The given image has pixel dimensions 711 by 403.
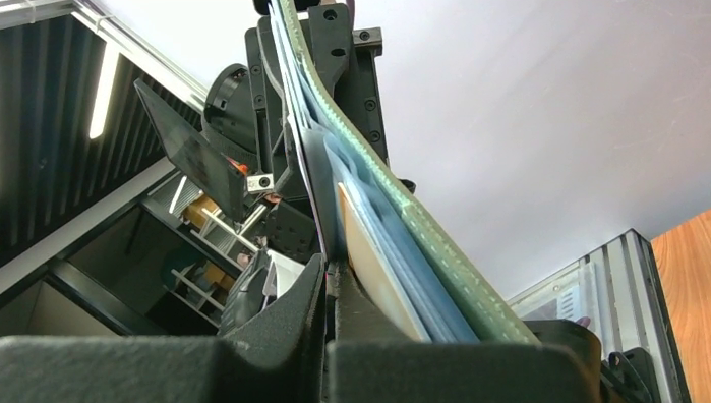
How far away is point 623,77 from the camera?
1.713 feet

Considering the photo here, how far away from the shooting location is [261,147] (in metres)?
0.252

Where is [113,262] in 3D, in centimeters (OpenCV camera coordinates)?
(-234.9, 58.8, 417.4)

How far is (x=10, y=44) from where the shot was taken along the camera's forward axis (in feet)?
8.087

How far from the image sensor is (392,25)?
59.0 cm

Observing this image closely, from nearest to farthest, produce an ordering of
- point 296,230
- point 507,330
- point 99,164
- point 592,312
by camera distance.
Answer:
point 507,330
point 296,230
point 592,312
point 99,164

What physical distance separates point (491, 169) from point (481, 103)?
0.103m

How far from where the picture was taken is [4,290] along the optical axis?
11.042 ft

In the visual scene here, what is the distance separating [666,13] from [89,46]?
133.07 inches

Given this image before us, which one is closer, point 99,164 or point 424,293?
point 424,293

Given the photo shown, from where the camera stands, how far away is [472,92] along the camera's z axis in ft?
1.964

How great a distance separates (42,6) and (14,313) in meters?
3.971

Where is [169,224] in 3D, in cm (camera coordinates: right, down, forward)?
(-187.9, 23.2, 437.3)

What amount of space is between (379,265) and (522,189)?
0.608 meters

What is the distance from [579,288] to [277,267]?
454 mm

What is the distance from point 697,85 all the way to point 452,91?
10.88 inches

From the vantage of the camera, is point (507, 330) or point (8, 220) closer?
point (507, 330)

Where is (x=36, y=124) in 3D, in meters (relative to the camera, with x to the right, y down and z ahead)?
(-2.176, -0.523, 2.928)

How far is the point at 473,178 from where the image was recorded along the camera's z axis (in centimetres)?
66.6

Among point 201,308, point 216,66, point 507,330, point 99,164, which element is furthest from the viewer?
point 201,308

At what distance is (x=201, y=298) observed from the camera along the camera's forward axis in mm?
4361

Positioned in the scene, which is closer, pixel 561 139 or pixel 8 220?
pixel 561 139

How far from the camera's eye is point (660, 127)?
535mm
